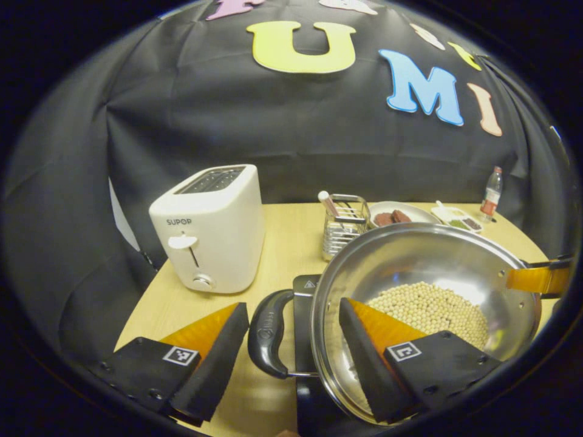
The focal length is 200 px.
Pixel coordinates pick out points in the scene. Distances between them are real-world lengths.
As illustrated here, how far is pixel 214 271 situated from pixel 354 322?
0.21 m

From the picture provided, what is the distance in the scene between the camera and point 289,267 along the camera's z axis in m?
0.35

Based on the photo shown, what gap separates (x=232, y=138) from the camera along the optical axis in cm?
48.8

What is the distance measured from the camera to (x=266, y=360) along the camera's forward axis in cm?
9.2

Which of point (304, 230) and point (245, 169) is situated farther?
point (304, 230)

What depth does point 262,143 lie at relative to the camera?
504 mm

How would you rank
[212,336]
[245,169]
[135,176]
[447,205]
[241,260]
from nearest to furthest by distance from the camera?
[212,336]
[241,260]
[245,169]
[135,176]
[447,205]

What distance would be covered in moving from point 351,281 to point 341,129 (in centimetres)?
48.3

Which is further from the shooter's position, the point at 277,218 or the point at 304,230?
the point at 277,218

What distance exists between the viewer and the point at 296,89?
16.85 inches

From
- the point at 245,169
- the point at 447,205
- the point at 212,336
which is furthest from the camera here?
the point at 447,205

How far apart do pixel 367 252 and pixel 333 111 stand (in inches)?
18.58

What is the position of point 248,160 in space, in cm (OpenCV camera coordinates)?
(-12.4, -19.0, 52.6)

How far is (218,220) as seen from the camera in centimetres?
21.0

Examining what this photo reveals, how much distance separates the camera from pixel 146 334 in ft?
0.59

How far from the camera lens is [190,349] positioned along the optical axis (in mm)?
67

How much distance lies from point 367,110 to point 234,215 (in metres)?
0.52

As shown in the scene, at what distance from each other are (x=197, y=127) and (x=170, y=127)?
9.3 centimetres

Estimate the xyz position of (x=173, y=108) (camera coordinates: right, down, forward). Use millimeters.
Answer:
(-348, -377, 409)

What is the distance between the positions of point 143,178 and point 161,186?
0.08m

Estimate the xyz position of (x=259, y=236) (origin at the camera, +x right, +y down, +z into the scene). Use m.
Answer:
(-0.061, 0.038, 0.360)

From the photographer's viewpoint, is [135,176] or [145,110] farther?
[135,176]

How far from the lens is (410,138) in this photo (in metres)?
0.50
